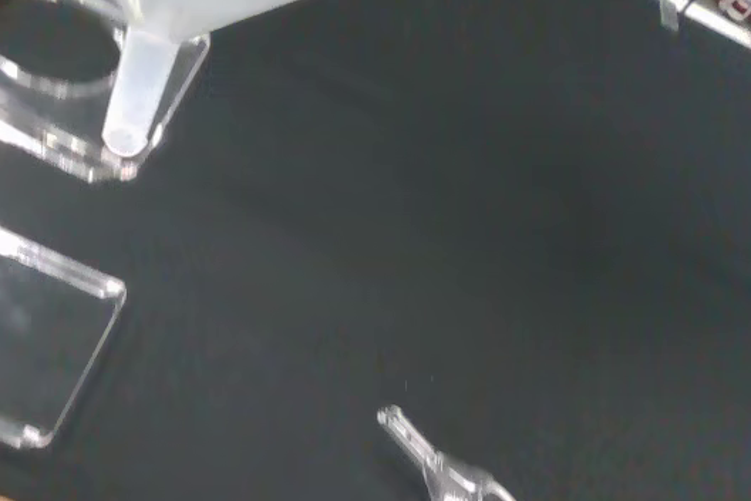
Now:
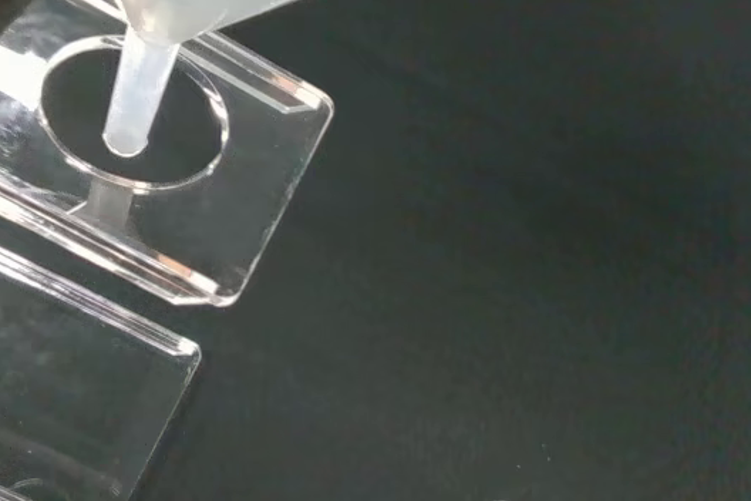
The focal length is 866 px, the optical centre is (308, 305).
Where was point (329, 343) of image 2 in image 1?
[239, 286]
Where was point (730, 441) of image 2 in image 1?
[589, 364]
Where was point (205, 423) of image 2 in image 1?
[132, 350]
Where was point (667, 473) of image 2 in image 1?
[535, 389]
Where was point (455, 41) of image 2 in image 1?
[346, 38]
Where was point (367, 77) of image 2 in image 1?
[268, 67]
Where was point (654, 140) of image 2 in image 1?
[523, 120]
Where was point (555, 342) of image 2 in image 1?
[437, 284]
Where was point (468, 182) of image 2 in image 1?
[360, 155]
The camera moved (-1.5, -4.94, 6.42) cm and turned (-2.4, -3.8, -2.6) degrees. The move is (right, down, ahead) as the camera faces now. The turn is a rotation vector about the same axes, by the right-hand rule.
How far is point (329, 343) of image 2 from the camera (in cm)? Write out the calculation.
Same point in image 1: (239, 286)
Lens distortion: small
Without the rotation = (239, 286) rotated by (2.4, 3.8, 2.6) degrees = (298, 248)
Disparity in y = 248 - 343 = -95 px
Pixels from centre = 248 - 305 = -57 px
Depth = (focal length * move down - pixels from centre * move ahead) / disparity = (866 * (-4.94) - (-57) * 6.42) / (-95) = (-4278.04 - (-365.94)) / (-95) = -3912.1 / (-95) = 41.2 cm
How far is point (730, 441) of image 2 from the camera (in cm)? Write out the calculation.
Same point in image 1: (589, 364)
Lens distortion: small
Without the rotation = (589, 364) rotated by (2.4, 3.8, 2.6) degrees = (651, 343)
Disparity in y = 343 - 441 = -98 px
Pixels from centre = 343 - 305 = 38 px
Depth = (focal length * move down - pixels from centre * move ahead) / disparity = (866 * (-4.94) - 38 * 6.42) / (-98) = (-4278.04 - 243.96) / (-98) = -4522 / (-98) = 46.1 cm
